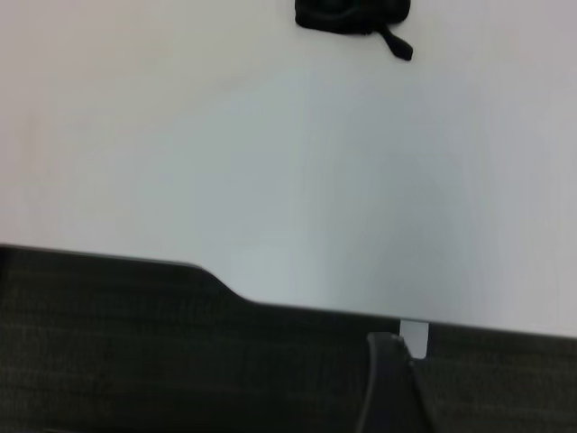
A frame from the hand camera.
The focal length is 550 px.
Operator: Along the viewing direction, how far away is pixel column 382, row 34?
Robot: Pixel column 382, row 34 sits about 478 millimeters away.
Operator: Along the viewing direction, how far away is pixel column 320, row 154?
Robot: Pixel column 320, row 154 sits about 454 millimeters away.
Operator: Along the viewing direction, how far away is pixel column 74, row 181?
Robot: Pixel column 74, row 181 sits about 459 millimeters away.
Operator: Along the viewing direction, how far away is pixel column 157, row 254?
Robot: Pixel column 157, row 254 sits about 440 millimeters away.
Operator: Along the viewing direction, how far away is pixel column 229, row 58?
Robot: Pixel column 229, row 58 sits about 481 millimeters away.
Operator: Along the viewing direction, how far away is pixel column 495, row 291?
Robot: Pixel column 495, row 291 sits about 418 millimeters away.
